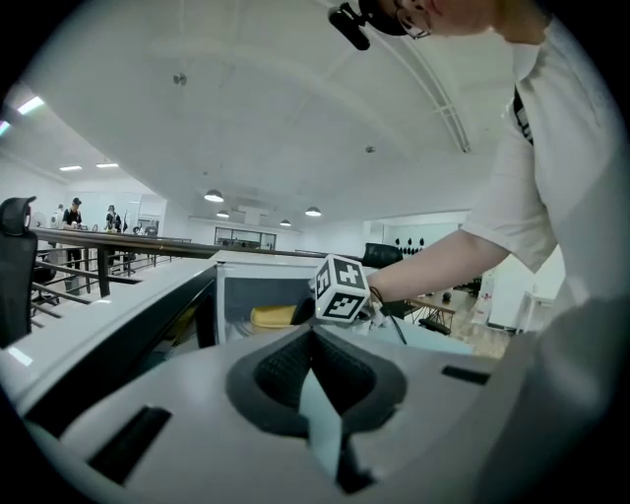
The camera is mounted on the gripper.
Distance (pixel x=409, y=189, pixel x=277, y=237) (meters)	5.58
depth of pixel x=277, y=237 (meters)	6.83
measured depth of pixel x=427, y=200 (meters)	2.98
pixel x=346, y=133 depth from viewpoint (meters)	2.57
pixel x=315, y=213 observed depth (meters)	4.90
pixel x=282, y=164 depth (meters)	3.77
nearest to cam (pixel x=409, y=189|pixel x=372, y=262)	pixel x=372, y=262
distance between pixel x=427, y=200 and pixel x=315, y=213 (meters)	3.32
